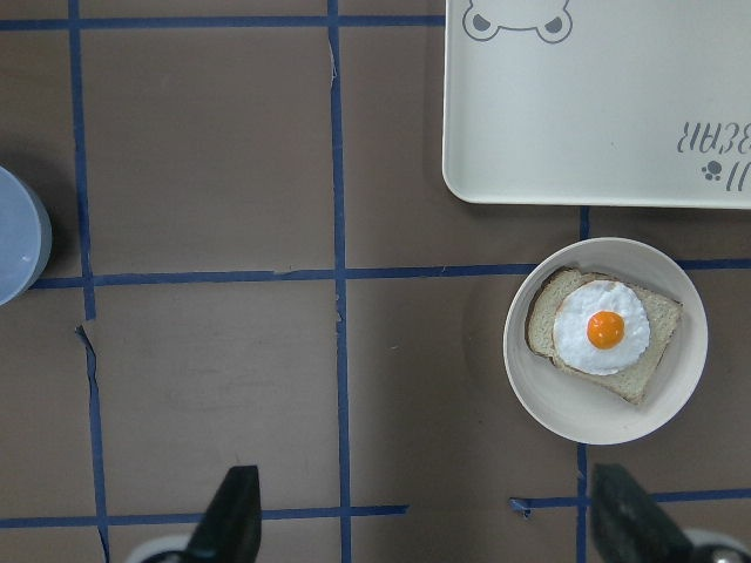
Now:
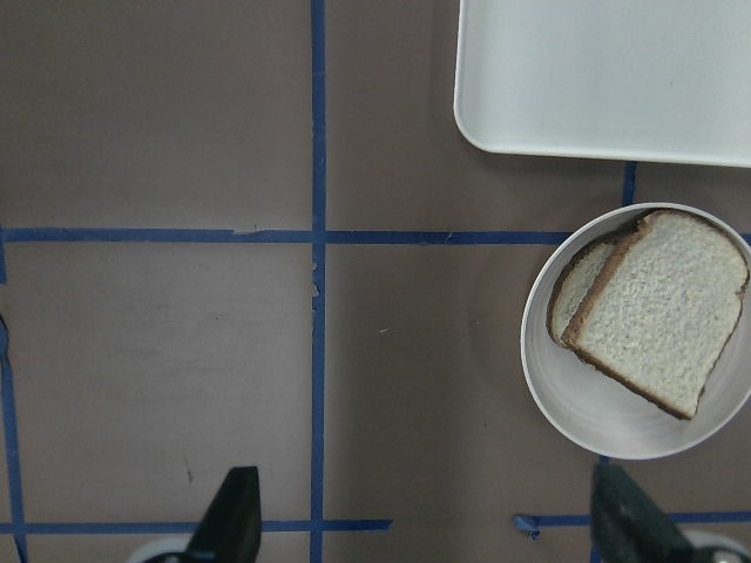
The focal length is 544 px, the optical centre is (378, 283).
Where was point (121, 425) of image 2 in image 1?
[185, 431]
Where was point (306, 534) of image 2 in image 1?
[337, 519]
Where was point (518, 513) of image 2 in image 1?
[513, 496]
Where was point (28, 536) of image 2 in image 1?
[110, 527]
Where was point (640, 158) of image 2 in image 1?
[591, 203]
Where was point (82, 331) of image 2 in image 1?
[155, 355]
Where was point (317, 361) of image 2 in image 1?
[342, 374]
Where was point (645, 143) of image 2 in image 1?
[595, 191]
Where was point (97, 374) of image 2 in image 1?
[167, 390]
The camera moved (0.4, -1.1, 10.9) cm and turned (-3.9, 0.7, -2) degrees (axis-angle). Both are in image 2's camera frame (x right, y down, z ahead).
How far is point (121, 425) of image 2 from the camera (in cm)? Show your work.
Match in image 1: (185, 431)
Lens distortion: small
Corrected for the turn = (185, 431) rotated by (3.9, -0.7, 2) degrees = (176, 386)
Disparity in x = 176 - 121 = 55 px
Pixels from centre = 176 - 378 = -202 px
Depth = (focal length * move right - pixels from centre * move ahead) / disparity = (544 * 0.4 - (-202) * 10.9) / 55 = (217.6 - (-2201.8)) / 55 = 2419.4 / 55 = 44.0 cm
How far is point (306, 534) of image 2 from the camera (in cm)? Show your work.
Match in image 1: (337, 519)
Lens distortion: small
Corrected for the turn = (337, 519) rotated by (3.9, -0.7, 2) degrees = (324, 475)
Disparity in y = 475 - 534 = -59 px
Pixels from centre = 475 - 283 = 192 px
Depth = (focal length * move down - pixels from centre * move ahead) / disparity = (544 * (-1.1) - 192 * 10.9) / (-59) = (-598.4 - 2092.8) / (-59) = -2691.2 / (-59) = 45.6 cm
